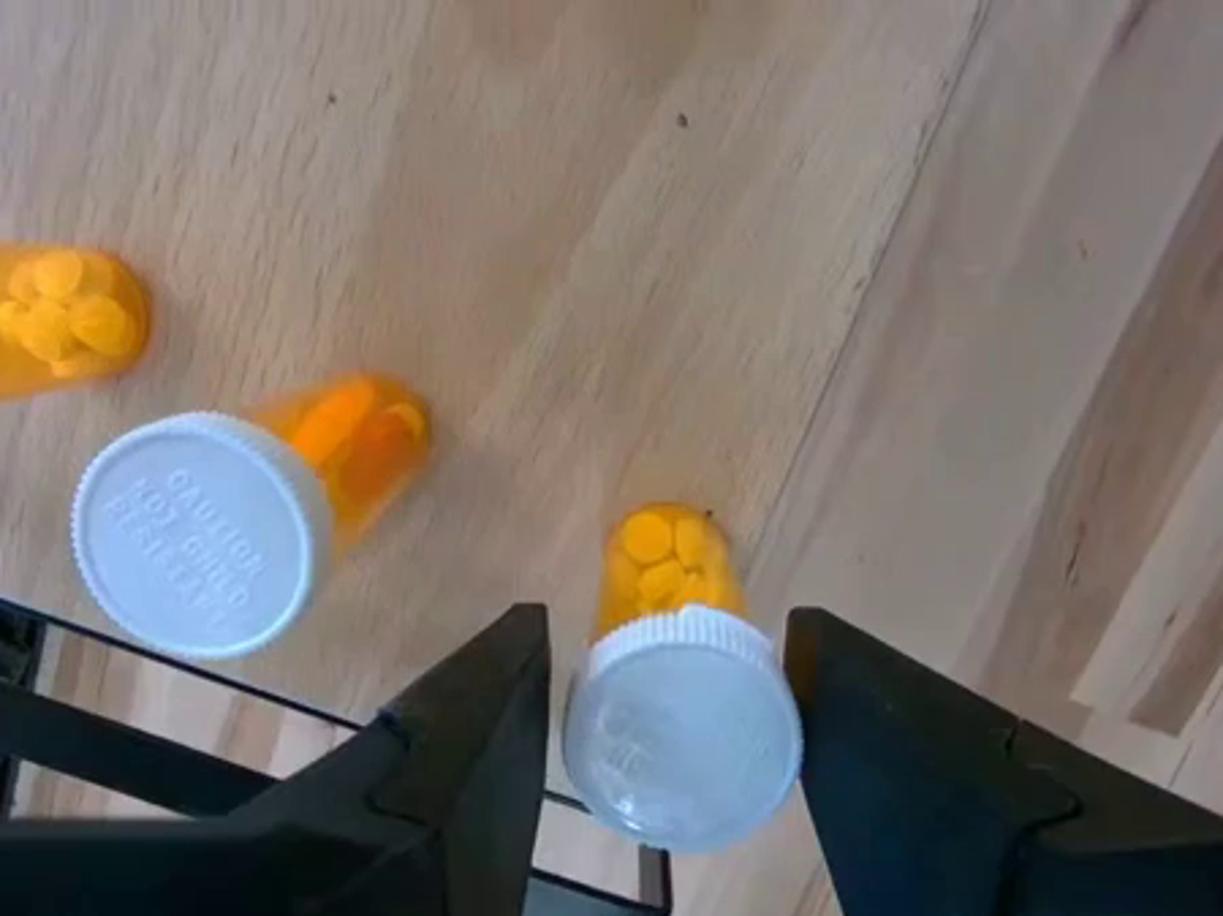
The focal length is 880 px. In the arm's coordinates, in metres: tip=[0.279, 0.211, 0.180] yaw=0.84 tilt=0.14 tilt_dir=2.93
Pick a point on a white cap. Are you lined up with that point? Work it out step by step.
White cap: pixel (680, 729)
Where the gripper would land: (685, 650)
Gap right in the picture ≈ -0.001 m
Gap up in the picture ≈ 0.001 m
Picture right, in the arm's axes = (cos(yaw), sin(yaw)) = (cos(0.84), sin(0.84)) = (0.667, 0.745)
Picture up, in the arm's axes = (-sin(yaw), cos(yaw)) = (-0.745, 0.667)
Move = gap right * picture right + gap up * picture up = -0.001 * (0.667, 0.745) + 0.001 * (-0.745, 0.667) = (-0.001, 0.000) m
Target = tip + move = (0.279, 0.211) + (-0.001, 0.000) = (0.278, 0.211) m
Distance to move = sqrt((-0.001)^2 + 0.000^2) = 0.001 m
Lined up (within 0.02 m)? 0.001 < 0.02, so yes
